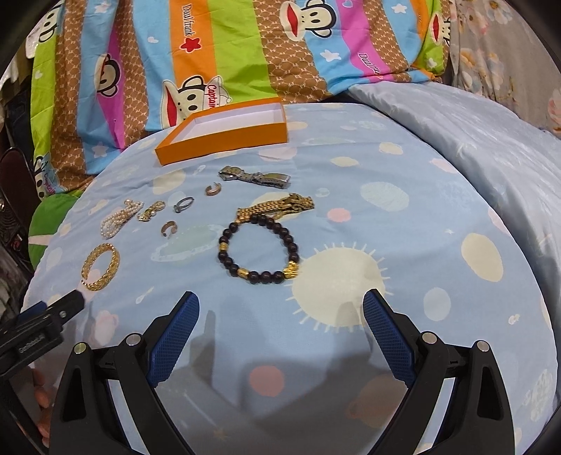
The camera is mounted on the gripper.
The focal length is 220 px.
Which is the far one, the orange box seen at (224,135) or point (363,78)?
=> My answer is point (363,78).
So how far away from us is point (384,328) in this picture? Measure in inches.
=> Around 3.3 in.
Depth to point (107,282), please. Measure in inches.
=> 6.2 in, roughly.
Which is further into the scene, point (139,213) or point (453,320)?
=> The more distant is point (139,213).
